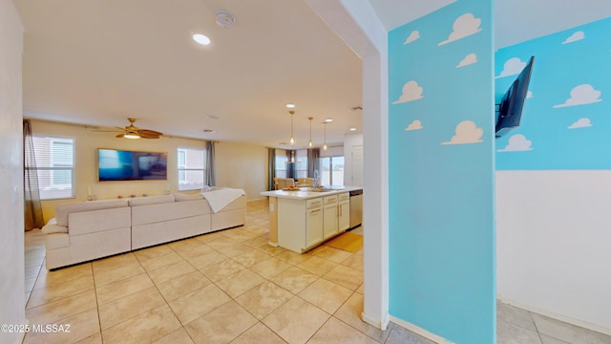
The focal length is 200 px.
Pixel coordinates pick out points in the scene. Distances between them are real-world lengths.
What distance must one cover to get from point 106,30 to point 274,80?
149 cm

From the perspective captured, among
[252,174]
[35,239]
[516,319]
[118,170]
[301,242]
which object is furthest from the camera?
[252,174]

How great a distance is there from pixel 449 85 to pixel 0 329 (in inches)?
121

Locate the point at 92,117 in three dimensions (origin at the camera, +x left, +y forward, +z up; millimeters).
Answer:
(4299, 4098, 1106)

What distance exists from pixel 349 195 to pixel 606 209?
9.68ft

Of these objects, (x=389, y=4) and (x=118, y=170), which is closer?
(x=389, y=4)

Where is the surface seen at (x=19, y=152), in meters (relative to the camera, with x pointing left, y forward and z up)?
(2.14, 1.52, 0.15)

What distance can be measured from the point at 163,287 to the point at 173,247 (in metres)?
1.25

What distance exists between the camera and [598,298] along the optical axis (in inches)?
60.3

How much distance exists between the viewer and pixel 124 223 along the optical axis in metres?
2.99

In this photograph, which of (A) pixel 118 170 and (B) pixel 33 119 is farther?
(A) pixel 118 170

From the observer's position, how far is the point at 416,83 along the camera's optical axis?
154 centimetres

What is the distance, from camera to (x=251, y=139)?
6.88 meters

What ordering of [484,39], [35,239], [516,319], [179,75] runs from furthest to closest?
[35,239] → [179,75] → [516,319] → [484,39]

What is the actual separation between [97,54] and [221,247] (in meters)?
2.75

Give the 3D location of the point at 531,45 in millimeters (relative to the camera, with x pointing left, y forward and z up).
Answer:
(-1958, 1764, 1097)

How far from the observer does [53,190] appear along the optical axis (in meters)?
4.59

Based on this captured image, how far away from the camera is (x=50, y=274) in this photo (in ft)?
7.89

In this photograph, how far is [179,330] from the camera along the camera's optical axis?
157 cm

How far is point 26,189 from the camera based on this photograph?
420 centimetres

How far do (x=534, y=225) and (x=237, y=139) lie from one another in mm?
6897

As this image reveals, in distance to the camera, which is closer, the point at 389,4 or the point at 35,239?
the point at 389,4

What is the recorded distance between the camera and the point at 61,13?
1.45 m
